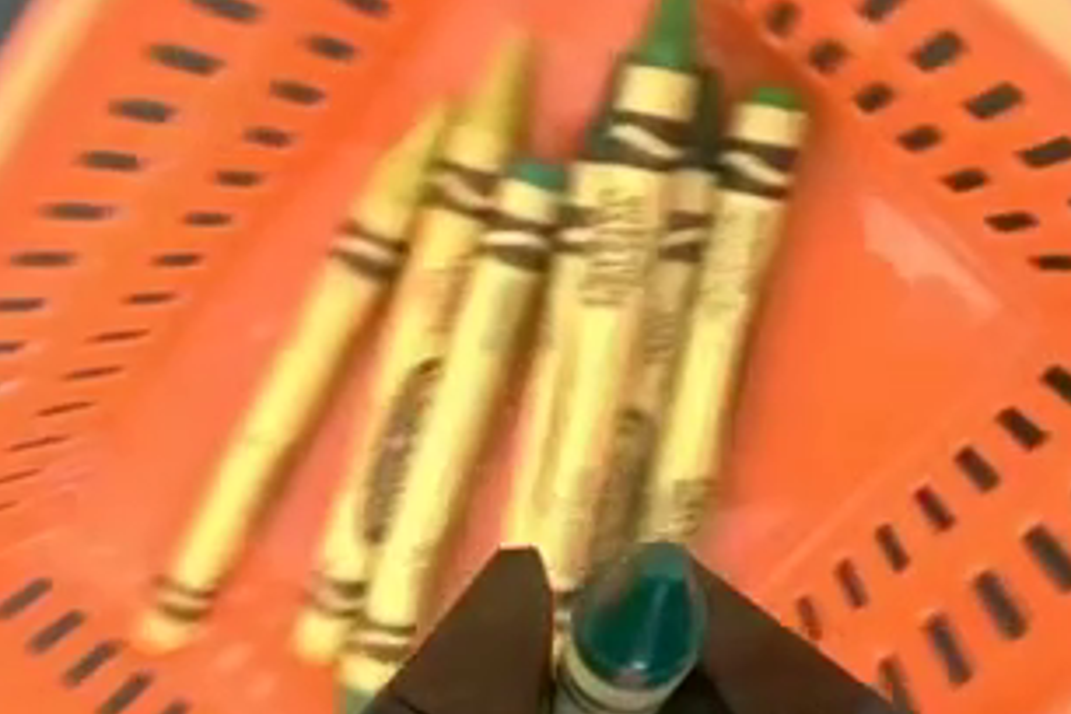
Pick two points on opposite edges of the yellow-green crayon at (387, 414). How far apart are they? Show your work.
Actual size ≈ 9.3 cm
Opposite edges: (306, 659), (514, 35)
Apparent size = √((514 - 306)² + (659 - 35)²) = 658 px
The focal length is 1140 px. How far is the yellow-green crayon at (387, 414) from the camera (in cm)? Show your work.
Depth = focal length × actual size / apparent size = 1140 × 9.3 / 658 = 16.1 cm
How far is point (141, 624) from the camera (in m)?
0.175
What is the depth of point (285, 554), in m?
0.173
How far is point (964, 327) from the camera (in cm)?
14.6
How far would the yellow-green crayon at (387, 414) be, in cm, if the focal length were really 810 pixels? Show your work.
Depth = focal length × actual size / apparent size = 810 × 9.3 / 658 = 11.4 cm
